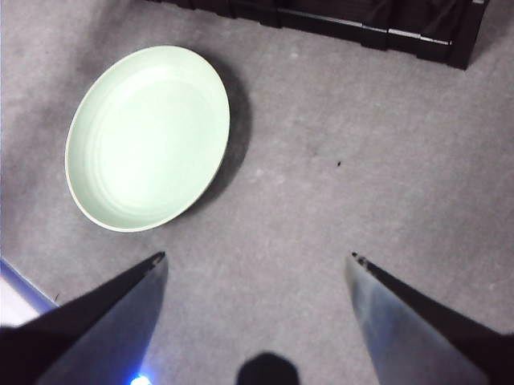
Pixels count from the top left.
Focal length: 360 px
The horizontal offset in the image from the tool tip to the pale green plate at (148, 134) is 124 millimeters to the left.
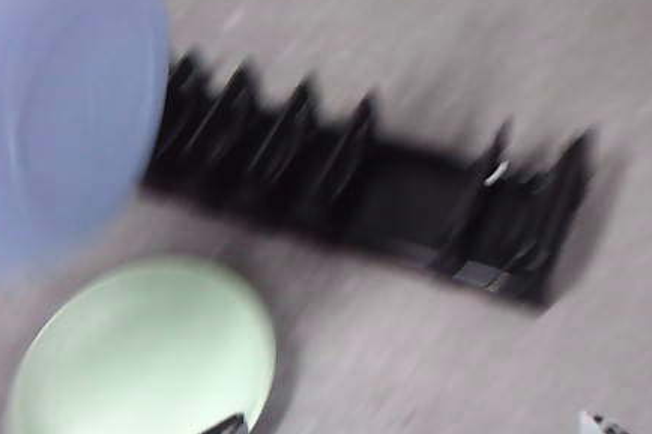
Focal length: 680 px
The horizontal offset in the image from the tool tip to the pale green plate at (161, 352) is 208 millimeters to the left.
